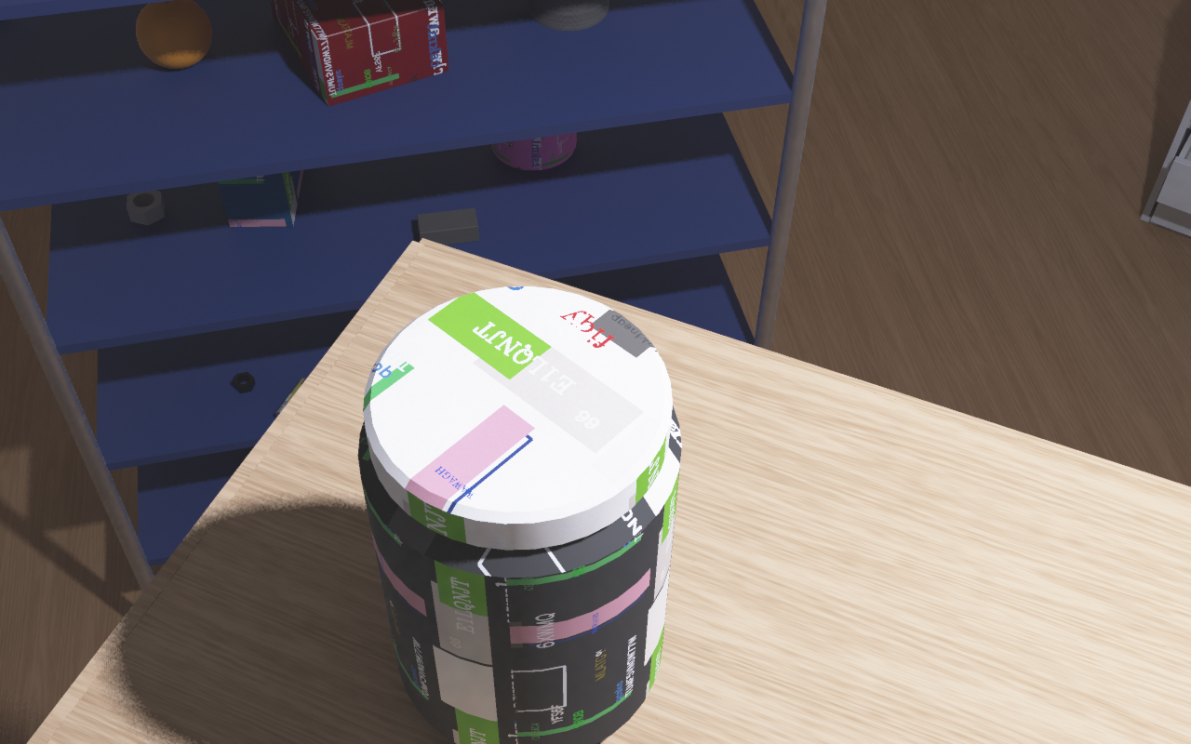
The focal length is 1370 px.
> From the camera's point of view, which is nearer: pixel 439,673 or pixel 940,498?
Pixel 439,673.
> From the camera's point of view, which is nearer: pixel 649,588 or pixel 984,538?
Pixel 649,588.
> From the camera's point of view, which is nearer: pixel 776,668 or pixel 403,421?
Pixel 403,421.
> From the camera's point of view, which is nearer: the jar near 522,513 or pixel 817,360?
The jar near 522,513.
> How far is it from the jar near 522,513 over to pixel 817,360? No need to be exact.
1.64 meters.
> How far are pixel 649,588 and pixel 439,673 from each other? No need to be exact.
0.06 meters.
